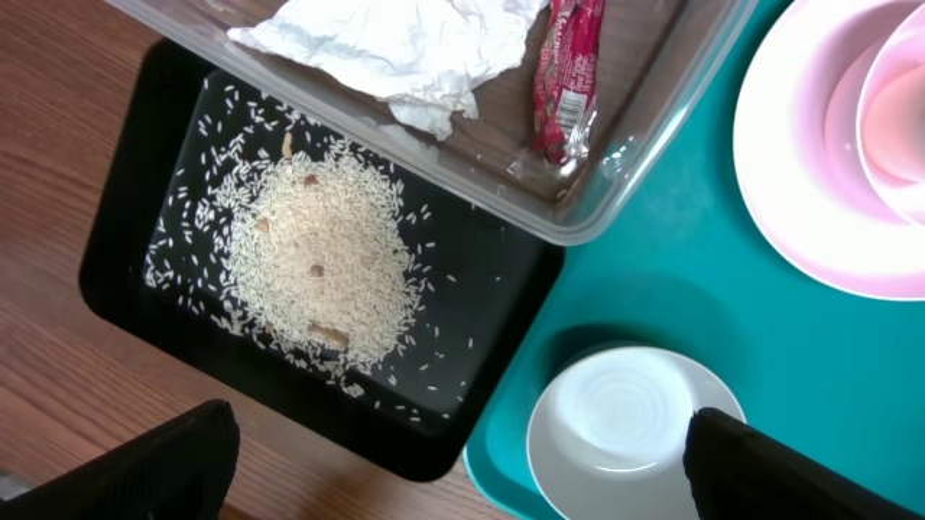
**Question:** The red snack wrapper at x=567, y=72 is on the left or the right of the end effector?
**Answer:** Confirmed: right.

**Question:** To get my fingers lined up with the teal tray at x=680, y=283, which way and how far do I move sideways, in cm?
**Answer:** About 13.2 centimeters to the right, I think.

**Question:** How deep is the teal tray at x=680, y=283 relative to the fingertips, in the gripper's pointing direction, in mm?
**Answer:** Still 184 millimeters.

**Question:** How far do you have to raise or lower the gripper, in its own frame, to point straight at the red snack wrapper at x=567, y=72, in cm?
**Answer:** Shift 5.1 centimeters up.

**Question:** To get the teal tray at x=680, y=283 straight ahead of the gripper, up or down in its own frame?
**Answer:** Move the gripper down.

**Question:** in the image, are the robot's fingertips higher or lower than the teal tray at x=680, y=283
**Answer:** In the image, the robot's fingertips appear lower than the teal tray at x=680, y=283.

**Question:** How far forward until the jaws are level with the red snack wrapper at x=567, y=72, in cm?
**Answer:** Approx. 19.0 centimeters.

